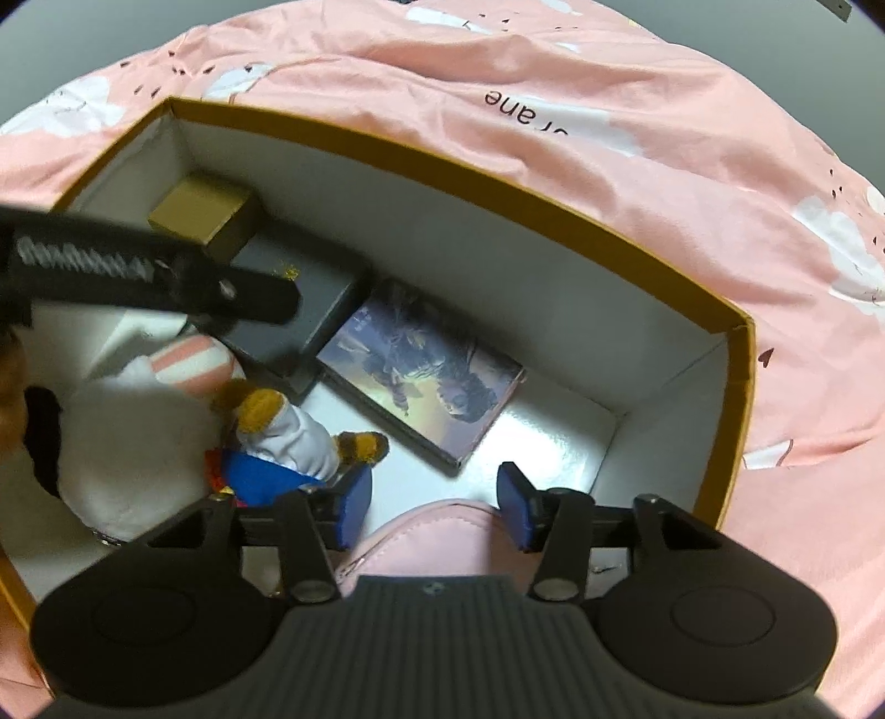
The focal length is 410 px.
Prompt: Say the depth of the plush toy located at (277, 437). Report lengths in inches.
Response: Somewhere near 6.0 inches.

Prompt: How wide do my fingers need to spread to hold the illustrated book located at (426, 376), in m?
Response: About 0.048 metres.

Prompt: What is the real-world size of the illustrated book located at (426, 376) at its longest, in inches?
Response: Maybe 3.4 inches.

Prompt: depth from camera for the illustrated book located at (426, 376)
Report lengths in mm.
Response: Maybe 190 millimetres.

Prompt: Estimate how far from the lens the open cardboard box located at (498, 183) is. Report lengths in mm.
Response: It's 120 millimetres away.

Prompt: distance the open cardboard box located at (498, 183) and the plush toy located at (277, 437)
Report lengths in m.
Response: roughly 0.122 metres

